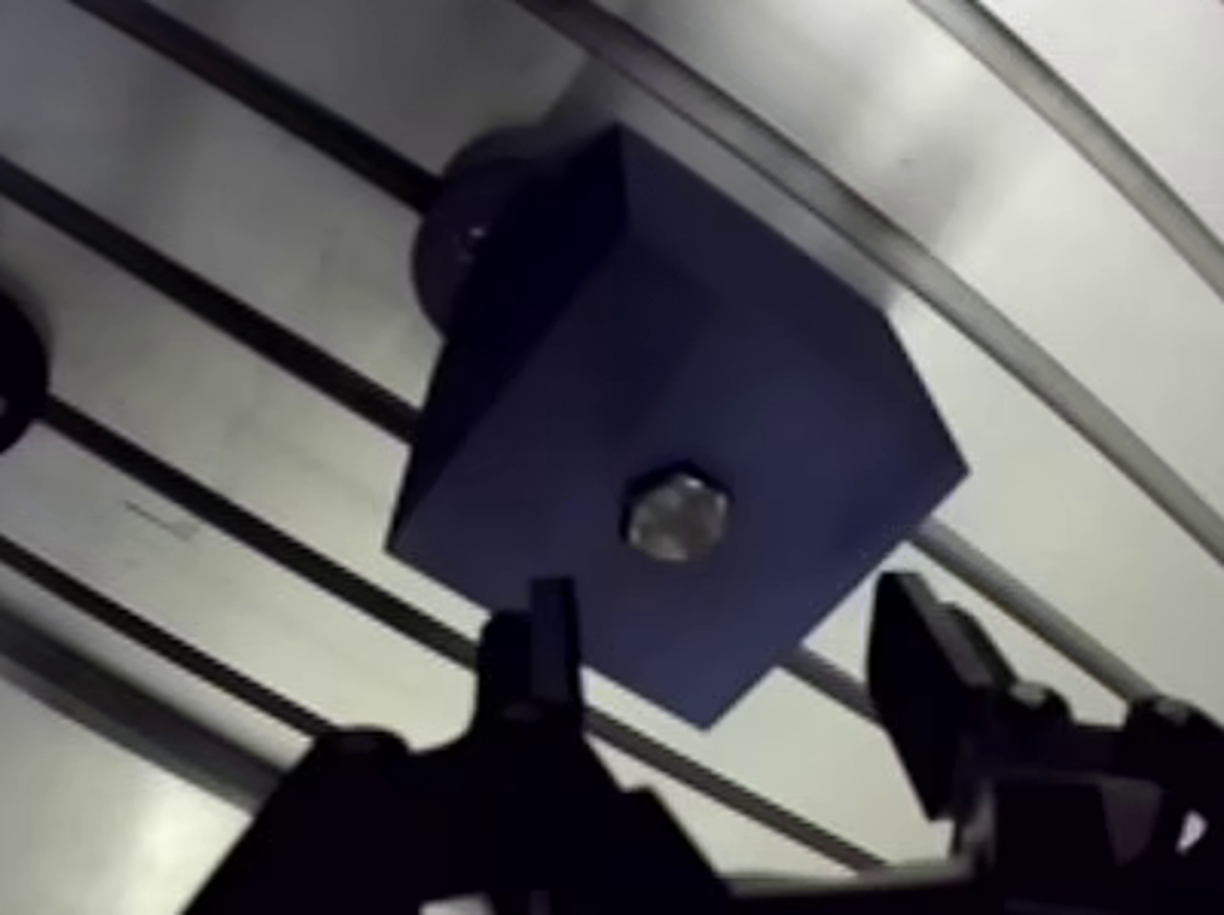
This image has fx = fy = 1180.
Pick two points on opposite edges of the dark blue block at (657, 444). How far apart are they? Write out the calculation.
True size ≈ 9.7 cm
Edges: (455, 300), (852, 584)
Apparent size = sqrt((852 - 455)^2 + (584 - 300)^2) = 488 px
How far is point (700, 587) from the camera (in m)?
0.210
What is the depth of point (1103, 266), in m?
0.241
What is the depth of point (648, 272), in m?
0.179
